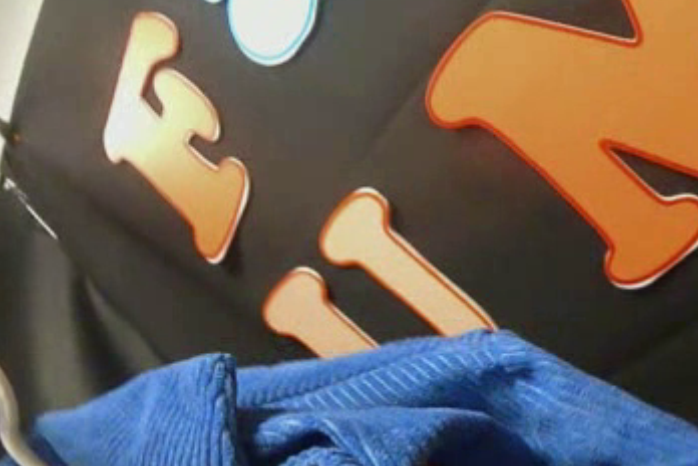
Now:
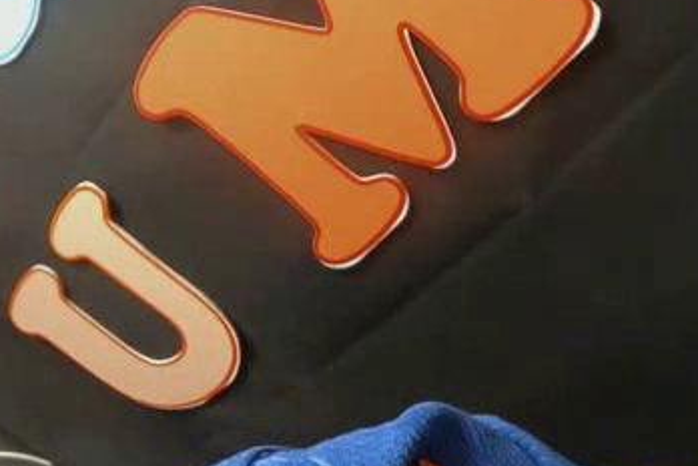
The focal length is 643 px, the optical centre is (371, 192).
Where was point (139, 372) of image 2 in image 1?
hidden
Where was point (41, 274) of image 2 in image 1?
[304, 276]
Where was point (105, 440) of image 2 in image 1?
hidden
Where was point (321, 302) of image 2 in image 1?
[604, 320]
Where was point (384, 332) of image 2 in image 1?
[665, 358]
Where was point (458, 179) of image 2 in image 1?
out of view
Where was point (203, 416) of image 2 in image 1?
hidden
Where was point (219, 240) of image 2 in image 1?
[508, 254]
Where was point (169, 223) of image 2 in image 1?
[451, 233]
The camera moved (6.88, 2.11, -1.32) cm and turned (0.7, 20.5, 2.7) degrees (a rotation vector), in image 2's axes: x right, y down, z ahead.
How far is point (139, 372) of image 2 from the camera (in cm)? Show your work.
In image 1: hidden, so can't triangulate
Depth by eye ≈ 72.8 cm
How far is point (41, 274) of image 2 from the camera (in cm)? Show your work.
In image 1: (304, 276)
Lens distortion: too large to triangulate
Depth by eye ≈ 70.9 cm
